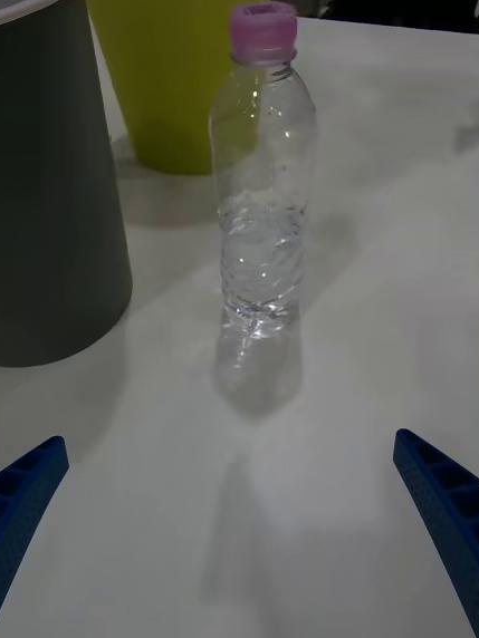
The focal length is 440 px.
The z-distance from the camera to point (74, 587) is 236 millimetres.
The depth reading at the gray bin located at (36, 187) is 231 millimetres.
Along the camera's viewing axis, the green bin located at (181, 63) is 411 millimetres out.
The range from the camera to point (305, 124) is 245 millimetres.
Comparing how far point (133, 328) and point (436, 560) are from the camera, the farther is point (133, 328).
